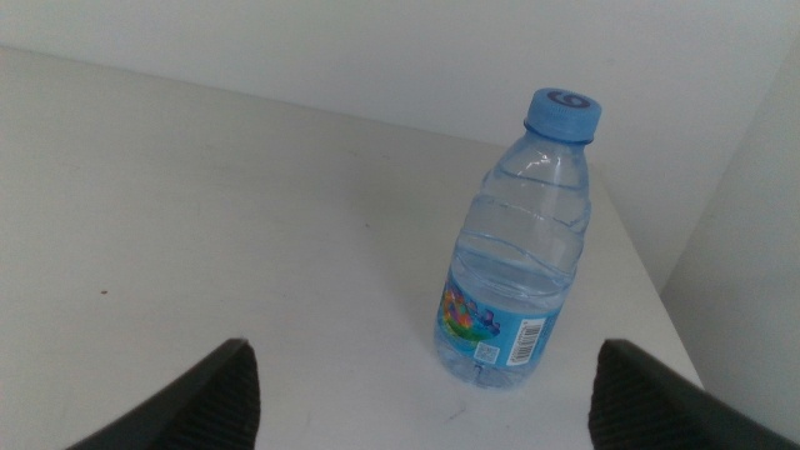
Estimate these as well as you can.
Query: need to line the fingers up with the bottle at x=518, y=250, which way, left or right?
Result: right
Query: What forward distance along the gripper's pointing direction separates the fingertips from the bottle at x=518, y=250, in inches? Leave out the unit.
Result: 5.7
